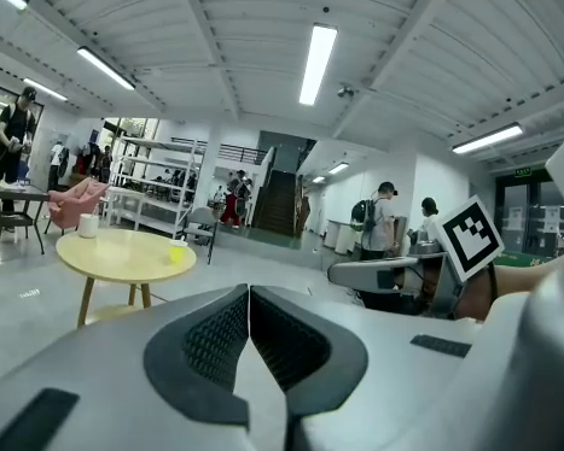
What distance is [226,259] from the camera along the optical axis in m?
2.98

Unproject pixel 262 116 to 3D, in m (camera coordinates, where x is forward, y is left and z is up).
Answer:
(3.392, 0.340, 2.279)

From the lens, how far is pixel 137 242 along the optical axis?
0.69m

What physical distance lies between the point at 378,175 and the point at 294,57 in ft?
10.21

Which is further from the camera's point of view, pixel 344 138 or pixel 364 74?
pixel 344 138

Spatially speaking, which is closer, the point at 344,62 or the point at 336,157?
the point at 344,62

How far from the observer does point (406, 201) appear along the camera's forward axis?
9.680 ft

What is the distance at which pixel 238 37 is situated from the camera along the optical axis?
142.3cm

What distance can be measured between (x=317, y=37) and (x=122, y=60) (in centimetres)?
308.1

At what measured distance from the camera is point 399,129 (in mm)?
2955

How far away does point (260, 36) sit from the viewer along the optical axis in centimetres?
141.3

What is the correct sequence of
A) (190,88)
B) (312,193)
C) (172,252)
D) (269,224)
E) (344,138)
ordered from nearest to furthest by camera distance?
(172,252), (190,88), (344,138), (269,224), (312,193)

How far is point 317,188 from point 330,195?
3.222 ft

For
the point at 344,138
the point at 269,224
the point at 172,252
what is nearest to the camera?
the point at 172,252

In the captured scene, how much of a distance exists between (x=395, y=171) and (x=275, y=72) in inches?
112.08

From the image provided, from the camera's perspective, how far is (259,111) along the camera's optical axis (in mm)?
3282

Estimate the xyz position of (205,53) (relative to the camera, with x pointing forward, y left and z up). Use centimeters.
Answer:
(149.7, 83.3, 207.5)

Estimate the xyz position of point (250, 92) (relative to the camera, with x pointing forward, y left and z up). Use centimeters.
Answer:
(260.2, 46.3, 228.2)

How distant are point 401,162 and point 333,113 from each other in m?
1.57

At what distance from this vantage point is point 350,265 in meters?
0.22

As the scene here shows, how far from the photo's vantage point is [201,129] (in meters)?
4.47

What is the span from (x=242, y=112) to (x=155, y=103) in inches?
79.95
